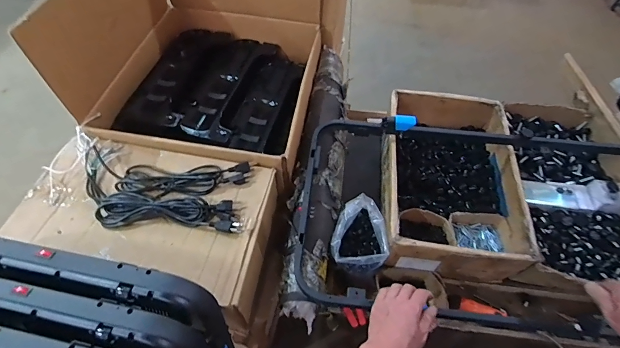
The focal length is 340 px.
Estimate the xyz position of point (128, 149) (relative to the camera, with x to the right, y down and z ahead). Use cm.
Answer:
(-45.5, -6.1, 86.1)

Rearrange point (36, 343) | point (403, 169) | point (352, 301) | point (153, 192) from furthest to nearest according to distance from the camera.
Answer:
point (403, 169) > point (153, 192) > point (352, 301) > point (36, 343)

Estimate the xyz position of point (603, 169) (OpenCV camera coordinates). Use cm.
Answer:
(84.0, -1.4, 98.3)

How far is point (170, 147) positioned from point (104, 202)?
193 millimetres

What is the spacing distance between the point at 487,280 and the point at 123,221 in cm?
91.9

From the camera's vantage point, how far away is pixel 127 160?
0.85 meters

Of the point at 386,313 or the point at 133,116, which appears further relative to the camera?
the point at 133,116

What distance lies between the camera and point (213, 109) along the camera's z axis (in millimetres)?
1017

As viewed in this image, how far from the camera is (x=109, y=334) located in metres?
0.52

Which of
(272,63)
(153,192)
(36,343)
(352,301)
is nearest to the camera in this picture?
(36,343)

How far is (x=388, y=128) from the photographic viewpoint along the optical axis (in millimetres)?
934

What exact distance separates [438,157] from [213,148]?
715mm

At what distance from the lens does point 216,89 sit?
106.9 centimetres

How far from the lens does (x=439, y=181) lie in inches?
41.70

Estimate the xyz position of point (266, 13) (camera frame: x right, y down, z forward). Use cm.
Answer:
(-14.6, -54.0, 115.2)

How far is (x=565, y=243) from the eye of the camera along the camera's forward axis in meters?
0.91

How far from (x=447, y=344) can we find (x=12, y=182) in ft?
7.98

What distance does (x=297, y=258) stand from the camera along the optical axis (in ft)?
2.44

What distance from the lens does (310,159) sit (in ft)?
2.88

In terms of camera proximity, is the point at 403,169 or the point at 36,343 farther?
the point at 403,169

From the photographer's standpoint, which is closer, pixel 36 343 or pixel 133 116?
pixel 36 343

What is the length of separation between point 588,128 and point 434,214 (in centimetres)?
59.9

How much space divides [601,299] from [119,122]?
1118 millimetres
